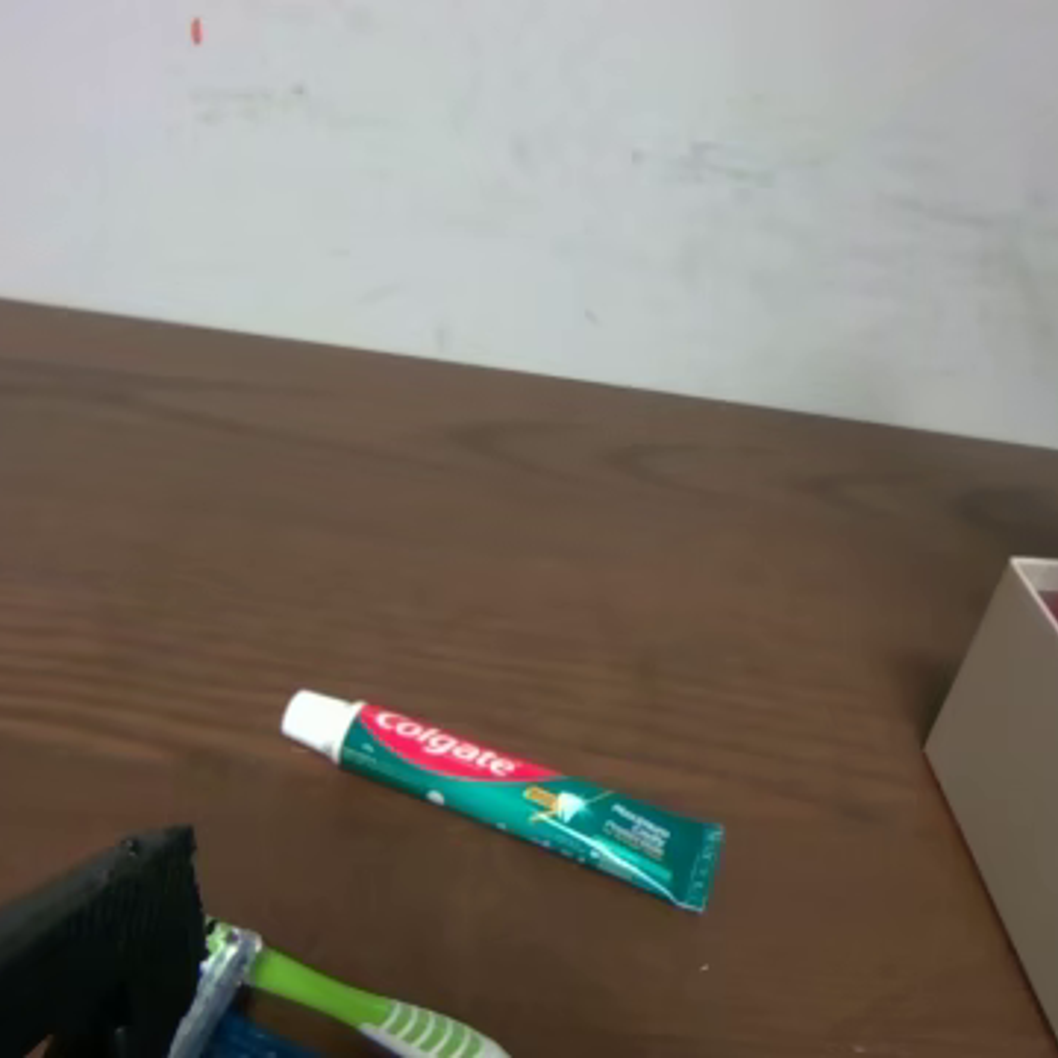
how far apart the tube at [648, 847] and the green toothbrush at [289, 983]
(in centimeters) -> 10.8 cm
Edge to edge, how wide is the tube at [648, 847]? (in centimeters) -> 2.2 cm
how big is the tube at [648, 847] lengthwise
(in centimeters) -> 14.6 cm
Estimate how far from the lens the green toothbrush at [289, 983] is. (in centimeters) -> 24.2 cm
